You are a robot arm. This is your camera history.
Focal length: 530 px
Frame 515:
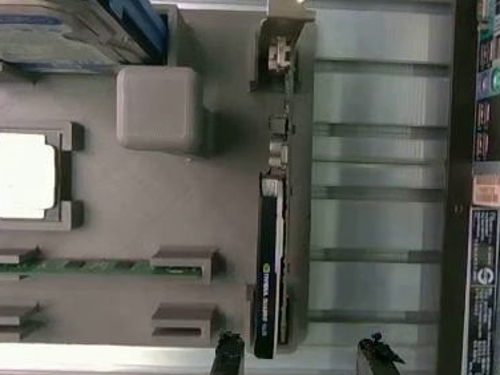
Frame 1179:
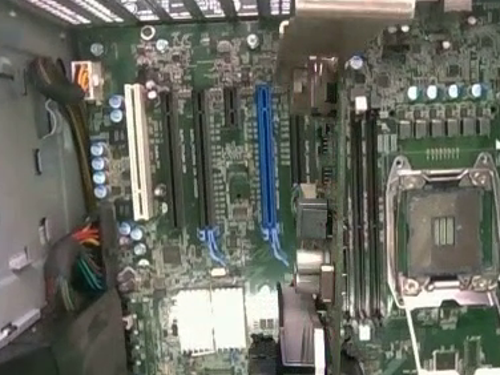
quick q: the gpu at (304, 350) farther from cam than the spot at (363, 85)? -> Nope
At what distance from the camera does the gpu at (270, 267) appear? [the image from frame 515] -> 252 millimetres
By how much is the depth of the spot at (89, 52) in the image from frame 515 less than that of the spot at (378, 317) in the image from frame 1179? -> 79 millimetres
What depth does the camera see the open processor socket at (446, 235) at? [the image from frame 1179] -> 343 millimetres
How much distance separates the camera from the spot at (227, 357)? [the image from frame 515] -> 133 millimetres
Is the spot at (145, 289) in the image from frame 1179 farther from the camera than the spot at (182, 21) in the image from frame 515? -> Yep
